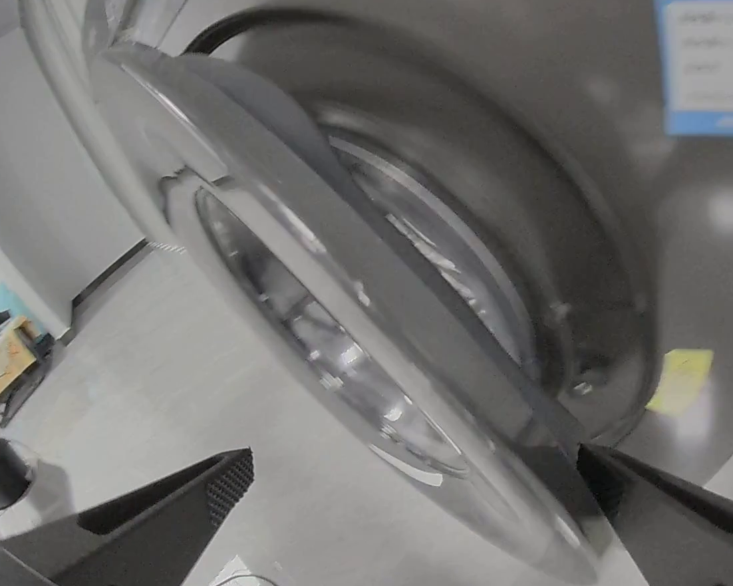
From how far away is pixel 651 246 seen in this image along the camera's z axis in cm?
9.4

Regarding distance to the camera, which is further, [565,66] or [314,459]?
[314,459]

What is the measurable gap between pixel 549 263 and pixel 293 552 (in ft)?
2.466

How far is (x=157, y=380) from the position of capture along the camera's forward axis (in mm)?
1346

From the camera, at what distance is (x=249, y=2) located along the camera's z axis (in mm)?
121

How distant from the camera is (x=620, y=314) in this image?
0.122 meters

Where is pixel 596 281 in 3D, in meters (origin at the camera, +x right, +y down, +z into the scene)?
(0.092, -0.004, 0.121)

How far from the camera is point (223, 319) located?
1.482 meters

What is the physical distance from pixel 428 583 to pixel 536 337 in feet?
1.820

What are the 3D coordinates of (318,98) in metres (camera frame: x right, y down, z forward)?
(-0.023, -0.089, 0.146)

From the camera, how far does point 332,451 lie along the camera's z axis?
76.4cm

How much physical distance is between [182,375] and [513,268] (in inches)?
56.22

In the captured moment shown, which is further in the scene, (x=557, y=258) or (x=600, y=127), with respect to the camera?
(x=557, y=258)

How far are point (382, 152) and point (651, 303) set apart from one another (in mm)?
131

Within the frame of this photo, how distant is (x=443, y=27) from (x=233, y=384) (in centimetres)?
118.8

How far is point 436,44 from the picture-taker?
0.094 m

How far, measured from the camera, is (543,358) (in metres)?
0.177

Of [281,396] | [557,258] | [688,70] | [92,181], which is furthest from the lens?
[92,181]

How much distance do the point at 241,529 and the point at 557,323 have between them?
84.1 cm

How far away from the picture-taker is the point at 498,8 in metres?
0.075

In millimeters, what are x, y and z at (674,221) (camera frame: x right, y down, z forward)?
(97, -22, 83)

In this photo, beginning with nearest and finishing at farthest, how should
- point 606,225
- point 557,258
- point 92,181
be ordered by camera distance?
point 606,225, point 557,258, point 92,181

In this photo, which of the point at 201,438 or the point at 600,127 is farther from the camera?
the point at 201,438
